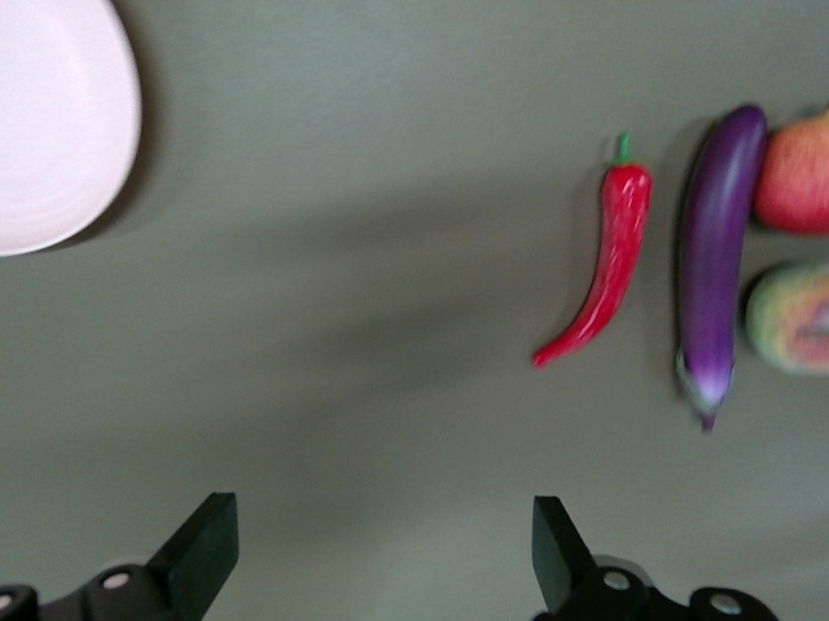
If the pink plate located at (70, 93) were picked up and set down at the red chili, which way would it have moved across the image: left or right? right
the move from the purple eggplant located at (727, 171) to the pink plate located at (70, 93) in camera left/right, up/down, forward/back? left 396mm, then up 37mm, then back 26mm
Direction in the image for moving the red chili to the pink plate located at (70, 93)? Answer up or down. up
